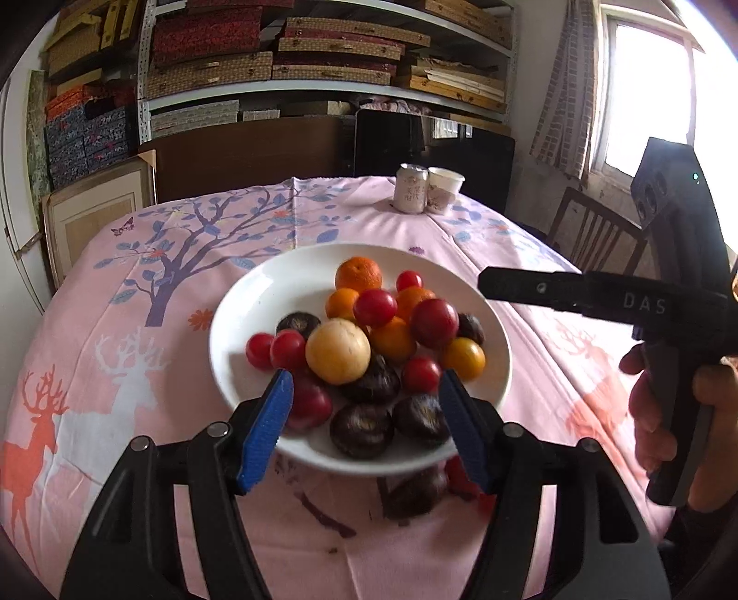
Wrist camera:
Any idea how far the paper cup near column 444, row 184 is from the yellow fruit near column 336, row 351?
=> 454 mm.
Find the true width of the yellow fruit near column 336, row 351.
=> 41 mm.
In this image, which is closer: the round white plate or the can near column 411, row 184?
=> The round white plate.
